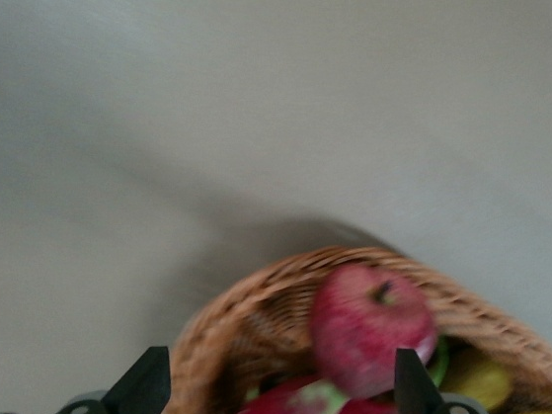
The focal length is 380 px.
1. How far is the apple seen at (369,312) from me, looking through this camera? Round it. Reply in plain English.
Depth: 23 centimetres.
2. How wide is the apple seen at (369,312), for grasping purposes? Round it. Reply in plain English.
Maybe 8 centimetres.
